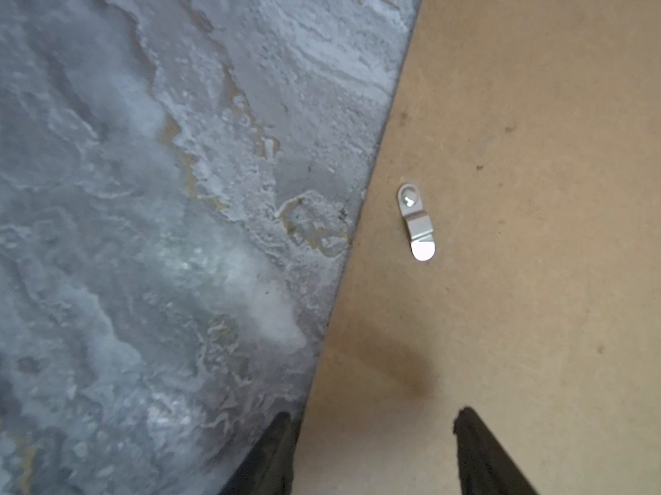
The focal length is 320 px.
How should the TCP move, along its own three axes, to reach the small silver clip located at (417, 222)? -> 14mm right, then 48mm up, then 33mm forward
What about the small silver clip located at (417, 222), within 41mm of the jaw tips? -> no
